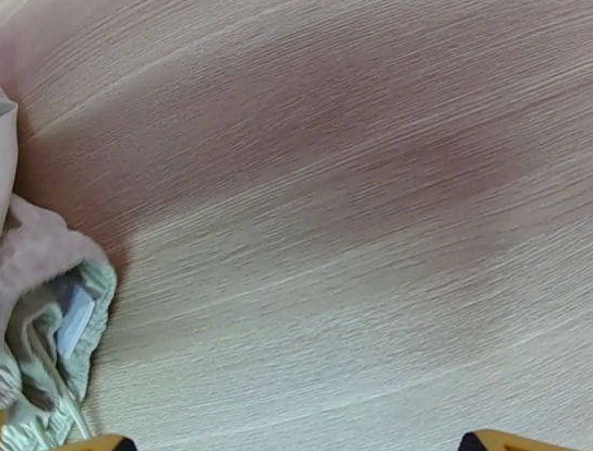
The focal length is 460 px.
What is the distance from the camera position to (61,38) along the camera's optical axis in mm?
234

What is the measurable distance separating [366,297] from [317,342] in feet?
0.09

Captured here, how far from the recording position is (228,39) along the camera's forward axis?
19.6 cm

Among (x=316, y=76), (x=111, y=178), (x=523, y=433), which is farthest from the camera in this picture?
(x=111, y=178)

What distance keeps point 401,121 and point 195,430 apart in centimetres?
16.1

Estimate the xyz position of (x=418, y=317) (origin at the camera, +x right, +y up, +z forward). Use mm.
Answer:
(45, -34, 165)

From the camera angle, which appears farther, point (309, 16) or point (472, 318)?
point (309, 16)

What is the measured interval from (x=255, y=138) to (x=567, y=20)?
14.4cm

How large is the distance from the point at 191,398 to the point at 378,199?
0.12 meters

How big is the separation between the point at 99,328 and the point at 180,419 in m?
0.06

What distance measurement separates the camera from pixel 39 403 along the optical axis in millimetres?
185

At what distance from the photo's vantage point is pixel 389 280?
0.555ft

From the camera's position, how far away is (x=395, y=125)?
6.73 inches

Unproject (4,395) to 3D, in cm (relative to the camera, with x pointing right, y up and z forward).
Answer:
(-13.0, -7.5, 16.2)

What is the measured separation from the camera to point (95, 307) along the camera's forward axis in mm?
199

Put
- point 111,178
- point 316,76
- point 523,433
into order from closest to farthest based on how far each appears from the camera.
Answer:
1. point 523,433
2. point 316,76
3. point 111,178

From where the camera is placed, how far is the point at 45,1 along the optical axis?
0.804ft

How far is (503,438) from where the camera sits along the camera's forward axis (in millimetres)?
81

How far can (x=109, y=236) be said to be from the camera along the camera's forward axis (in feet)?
0.69

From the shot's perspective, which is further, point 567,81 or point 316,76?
point 316,76

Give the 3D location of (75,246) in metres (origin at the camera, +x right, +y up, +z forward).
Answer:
(-0.098, -0.009, 0.187)

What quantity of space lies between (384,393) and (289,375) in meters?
0.04

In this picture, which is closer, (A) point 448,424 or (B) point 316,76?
(A) point 448,424
